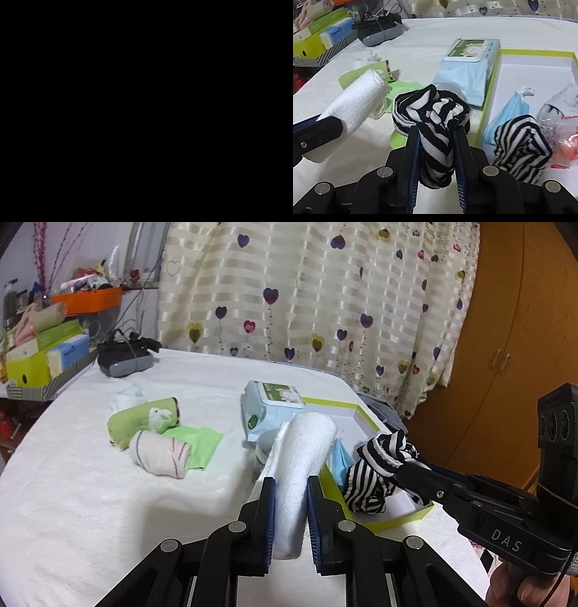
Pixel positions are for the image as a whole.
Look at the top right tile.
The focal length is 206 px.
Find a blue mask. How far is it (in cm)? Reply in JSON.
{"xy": [512, 110], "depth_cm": 25.1}
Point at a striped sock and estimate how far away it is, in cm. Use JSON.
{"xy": [432, 114], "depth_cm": 12.1}
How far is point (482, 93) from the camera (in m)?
0.28
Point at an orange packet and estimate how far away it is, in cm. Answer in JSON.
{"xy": [572, 140], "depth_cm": 17.0}
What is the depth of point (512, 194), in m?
0.06
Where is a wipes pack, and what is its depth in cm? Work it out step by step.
Location: (469, 70)
Edges: (442, 60), (490, 74)
Apparent span = √((490 − 442)² + (74 − 60)²) = 50 px
Actual span ≈ 7.8 cm
Distance from the camera = focal length × actual span ÷ apparent span = 206 × 7.8 ÷ 50 = 32.1 cm
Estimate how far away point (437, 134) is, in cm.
11.1
